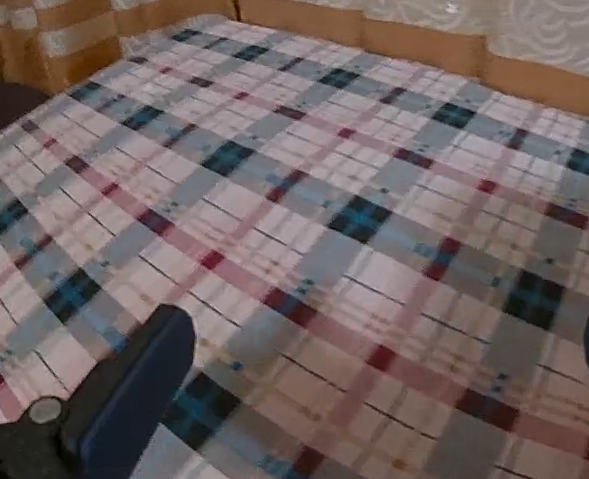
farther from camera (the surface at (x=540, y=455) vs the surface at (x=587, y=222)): The surface at (x=587, y=222)
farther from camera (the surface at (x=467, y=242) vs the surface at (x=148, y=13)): The surface at (x=148, y=13)
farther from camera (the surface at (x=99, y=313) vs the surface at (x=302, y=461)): The surface at (x=99, y=313)
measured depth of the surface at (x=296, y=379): 16.1 cm
